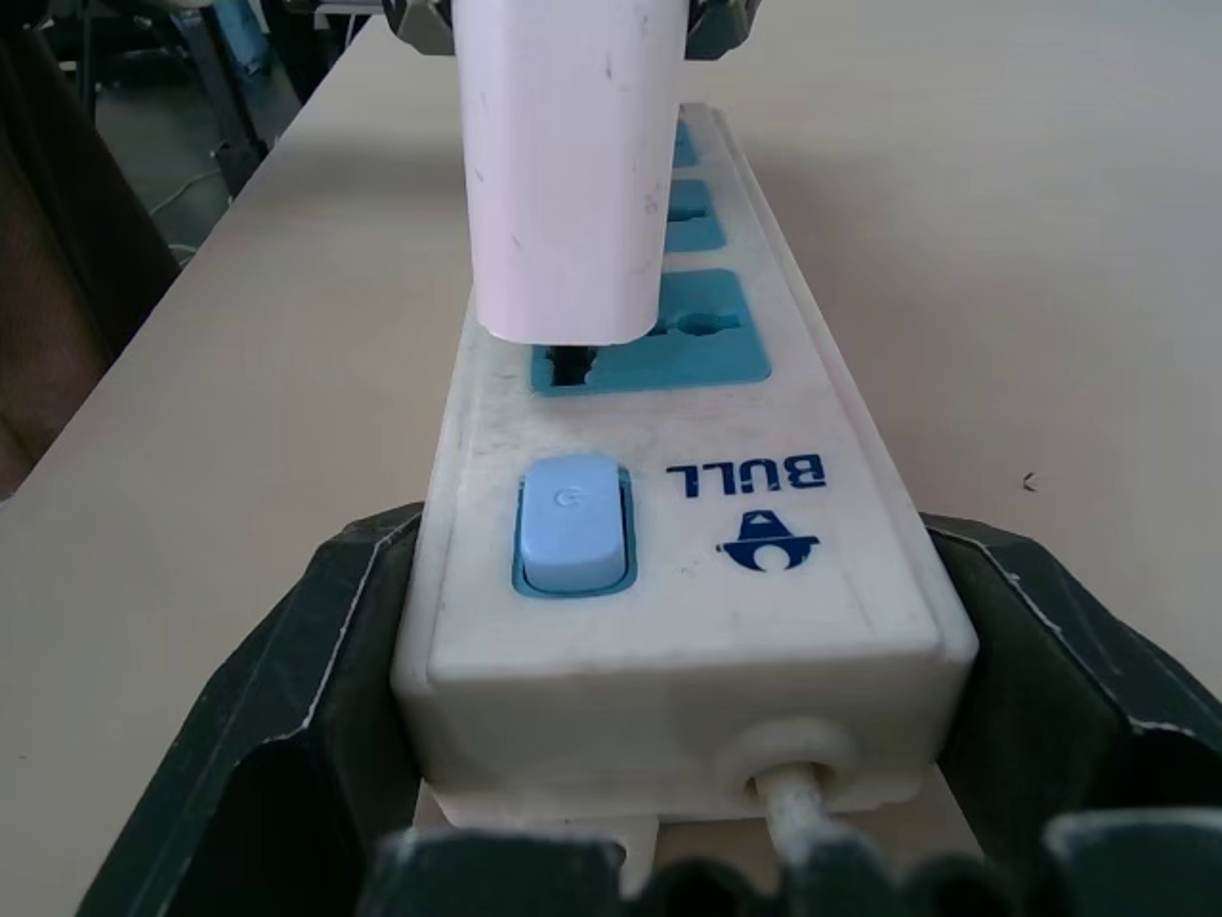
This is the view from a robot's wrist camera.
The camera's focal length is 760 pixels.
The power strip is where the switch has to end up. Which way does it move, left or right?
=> right
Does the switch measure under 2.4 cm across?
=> Yes.
